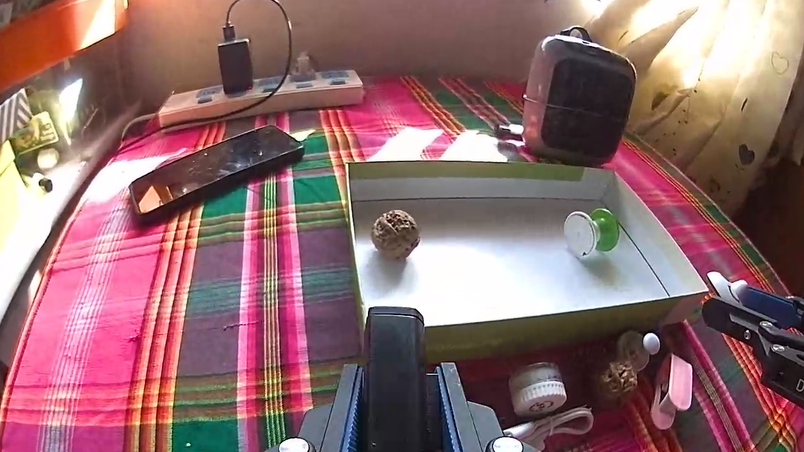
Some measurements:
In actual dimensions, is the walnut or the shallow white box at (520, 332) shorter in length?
The walnut.
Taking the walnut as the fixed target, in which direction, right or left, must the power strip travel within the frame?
Right.
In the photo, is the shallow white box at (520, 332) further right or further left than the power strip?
Right.
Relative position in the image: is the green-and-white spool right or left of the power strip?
Right.
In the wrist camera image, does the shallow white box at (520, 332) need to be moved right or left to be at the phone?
Left.
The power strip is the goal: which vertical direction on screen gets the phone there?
Up.
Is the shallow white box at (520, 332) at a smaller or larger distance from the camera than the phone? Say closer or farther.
Closer.
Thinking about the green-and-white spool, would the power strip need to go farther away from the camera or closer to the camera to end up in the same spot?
Closer.
